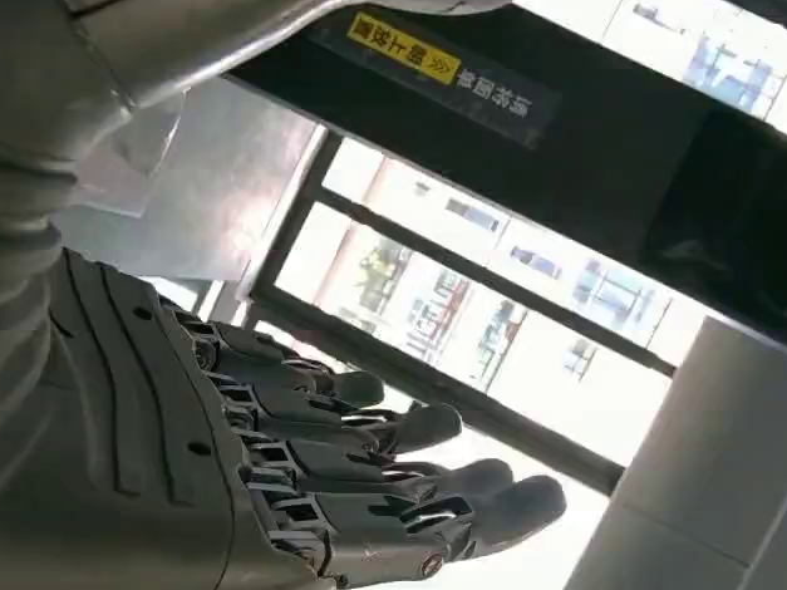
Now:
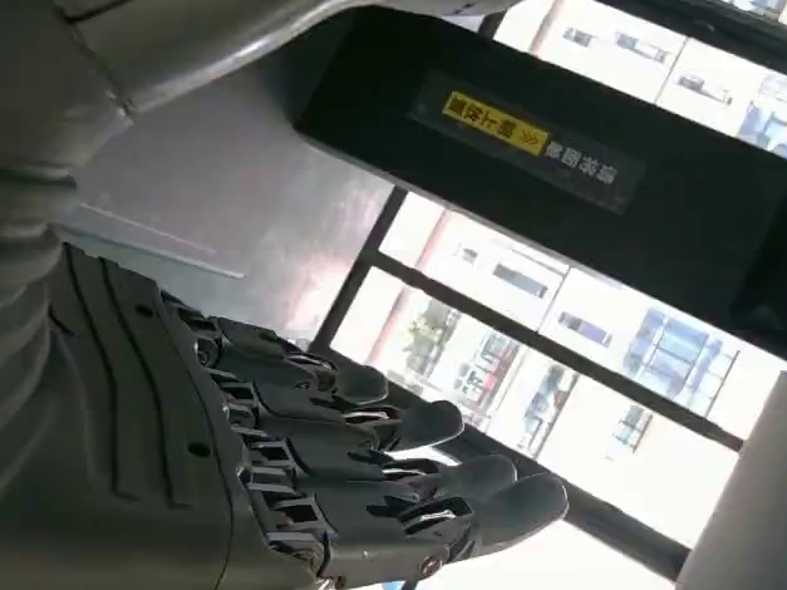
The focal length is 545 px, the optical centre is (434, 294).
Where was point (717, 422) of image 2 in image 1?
[656, 352]
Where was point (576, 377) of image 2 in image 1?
[526, 311]
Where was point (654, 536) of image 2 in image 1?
[590, 457]
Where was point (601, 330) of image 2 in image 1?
[551, 264]
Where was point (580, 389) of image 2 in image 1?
[530, 322]
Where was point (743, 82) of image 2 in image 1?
[696, 12]
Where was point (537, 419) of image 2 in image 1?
[489, 351]
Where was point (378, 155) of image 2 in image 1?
[287, 87]
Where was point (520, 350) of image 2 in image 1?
[471, 285]
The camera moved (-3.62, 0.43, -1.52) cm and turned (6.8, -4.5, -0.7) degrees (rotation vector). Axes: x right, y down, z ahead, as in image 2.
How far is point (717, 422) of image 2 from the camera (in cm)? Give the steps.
Same point in image 1: (656, 352)
Lens distortion: small
Without the rotation = (656, 352) rotated by (-6.8, 4.5, 0.7) degrees = (712, 425)
Disparity in x = 712 - 717 = -5 px, too small to triangulate
Depth by eye ≈ 238.2 cm
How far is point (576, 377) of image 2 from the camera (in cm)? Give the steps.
Same point in image 1: (526, 311)
Lens distortion: small
Without the rotation = (526, 311) rotated by (-6.8, 4.5, 0.7) degrees = (571, 379)
Disparity in x = 571 - 576 = -5 px, too small to triangulate
Depth by eye ≈ 252.6 cm
